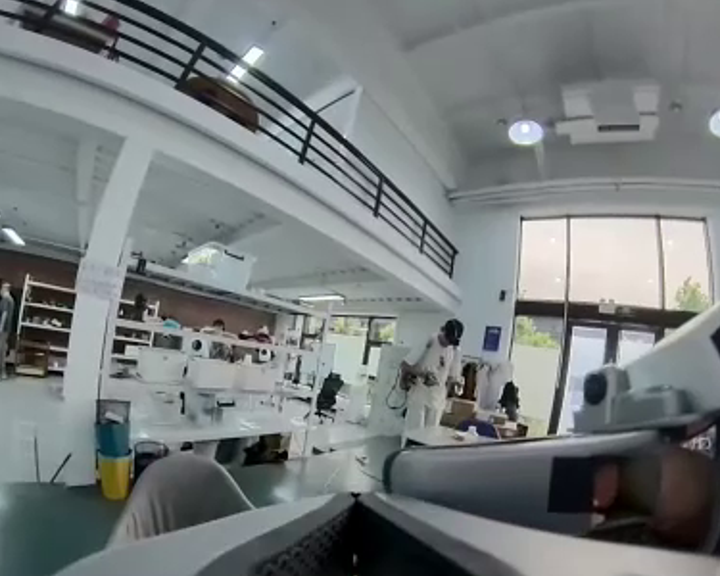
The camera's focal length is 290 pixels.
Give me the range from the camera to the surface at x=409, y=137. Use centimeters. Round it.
about 472 centimeters
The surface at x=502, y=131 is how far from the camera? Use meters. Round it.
about 4.99 meters
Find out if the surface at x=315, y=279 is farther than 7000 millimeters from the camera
no
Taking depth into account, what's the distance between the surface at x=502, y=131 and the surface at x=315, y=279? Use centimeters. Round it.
about 442 centimeters
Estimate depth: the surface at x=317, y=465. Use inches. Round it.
about 105 inches
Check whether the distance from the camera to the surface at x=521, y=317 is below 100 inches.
no
